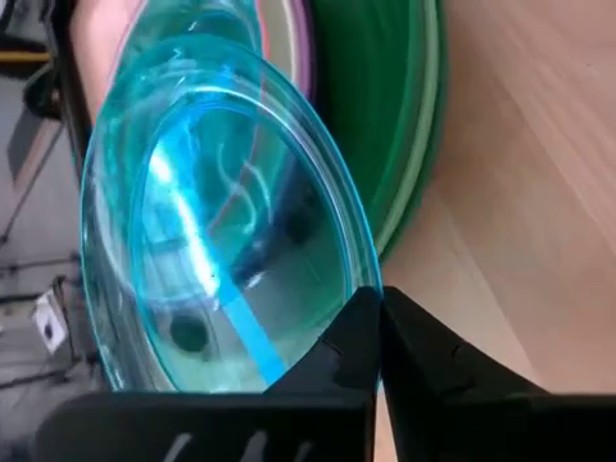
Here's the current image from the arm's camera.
1. distance the spot at [53, 261] and the spot at [17, 390]
(in cm)
90.9 centimetres.
2. Say how far the spot at [413, 282] is from the spot at [152, 374]. (in cm)
12.0 centimetres.
3. Find the distance between the spot at [17, 390] and the camera. (in cm)
278.7 centimetres.
4. camera to the spot at [347, 349] distance pls
(in cm)
6.8 centimetres.
5. Relative to the camera, is the spot at [152, 374] farther off than the spot at [128, 420]?
Yes.
6. Can you tell how far the spot at [53, 261] is from the camera (cm)?
322.8 centimetres.
7. Depth of the spot at [413, 282] from the viewer (cm)?
19.3 centimetres.
